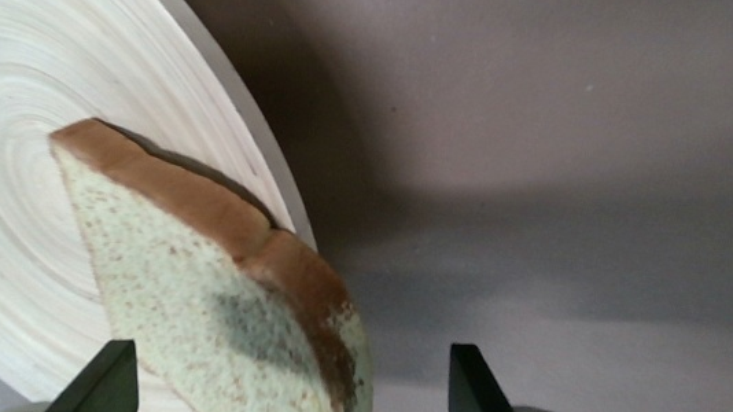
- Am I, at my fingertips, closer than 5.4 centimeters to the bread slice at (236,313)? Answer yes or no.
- yes
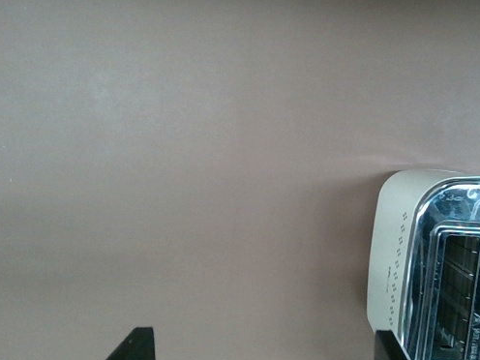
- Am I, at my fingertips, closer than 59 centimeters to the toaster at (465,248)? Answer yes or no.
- yes
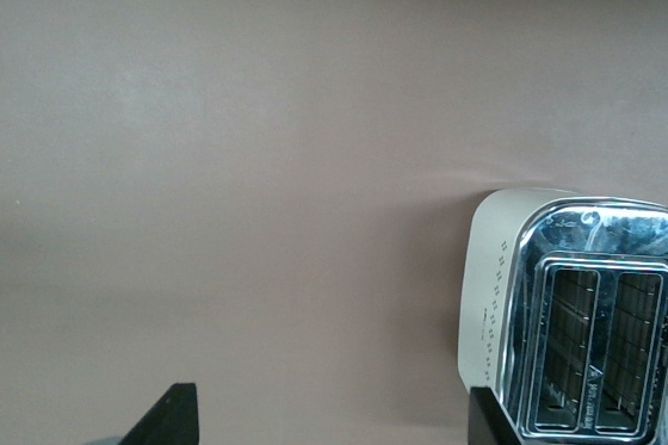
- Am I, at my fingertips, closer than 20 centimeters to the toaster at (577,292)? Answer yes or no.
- no
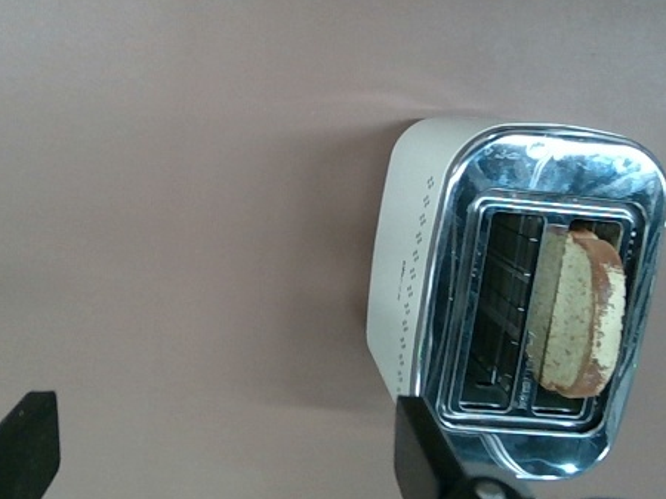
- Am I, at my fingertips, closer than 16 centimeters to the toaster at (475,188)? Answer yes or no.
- no
